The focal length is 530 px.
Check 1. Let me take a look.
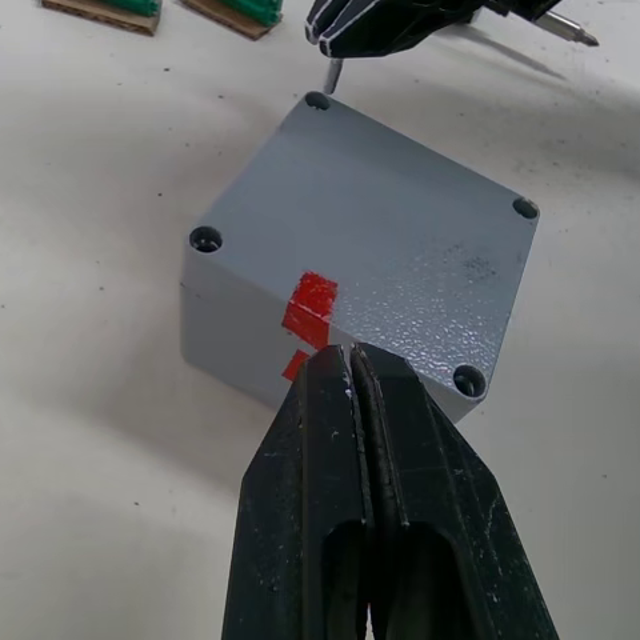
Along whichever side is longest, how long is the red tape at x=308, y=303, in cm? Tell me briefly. Lengthwise, the red tape at x=308, y=303 comes in at around 1.5 centimetres.
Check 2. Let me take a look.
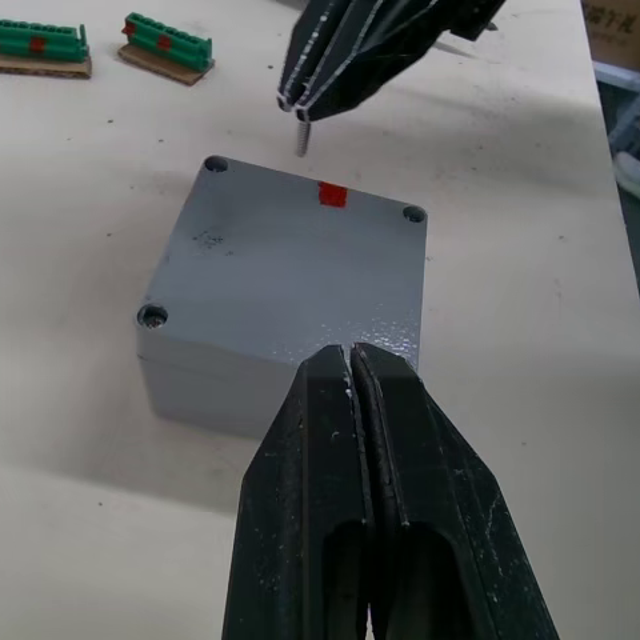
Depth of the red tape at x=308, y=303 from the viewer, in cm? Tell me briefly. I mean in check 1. Relative to the camera, the red tape at x=308, y=303 sits at a depth of 11.3 centimetres.
